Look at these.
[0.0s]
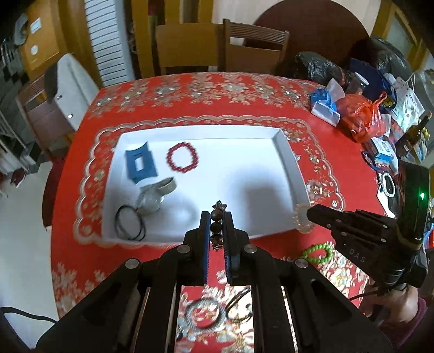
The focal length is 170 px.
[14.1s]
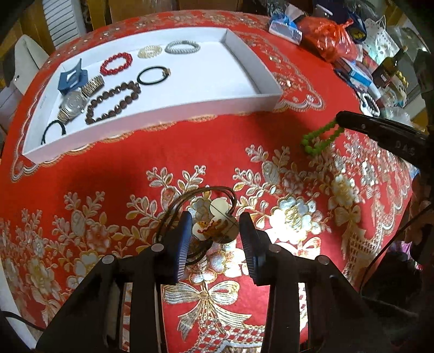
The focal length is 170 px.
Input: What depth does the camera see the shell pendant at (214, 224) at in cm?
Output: 12.8
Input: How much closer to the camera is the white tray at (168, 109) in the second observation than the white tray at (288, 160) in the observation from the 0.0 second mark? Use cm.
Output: 17.0
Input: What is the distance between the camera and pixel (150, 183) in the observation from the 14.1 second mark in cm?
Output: 14.7
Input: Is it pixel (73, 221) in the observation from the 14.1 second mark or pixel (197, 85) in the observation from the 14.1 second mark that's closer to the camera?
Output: pixel (73, 221) in the observation from the 14.1 second mark
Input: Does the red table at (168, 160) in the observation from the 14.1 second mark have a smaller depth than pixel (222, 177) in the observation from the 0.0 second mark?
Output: Yes.
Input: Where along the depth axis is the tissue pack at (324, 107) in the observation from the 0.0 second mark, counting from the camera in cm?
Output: 40.5
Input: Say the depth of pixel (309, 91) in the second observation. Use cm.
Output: 24.2
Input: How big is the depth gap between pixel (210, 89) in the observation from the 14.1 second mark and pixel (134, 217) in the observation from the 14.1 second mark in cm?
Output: 6.2
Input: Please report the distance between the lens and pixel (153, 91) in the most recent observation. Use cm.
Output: 18.3
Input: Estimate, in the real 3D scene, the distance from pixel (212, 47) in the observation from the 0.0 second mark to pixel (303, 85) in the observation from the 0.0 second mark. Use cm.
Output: 53.0
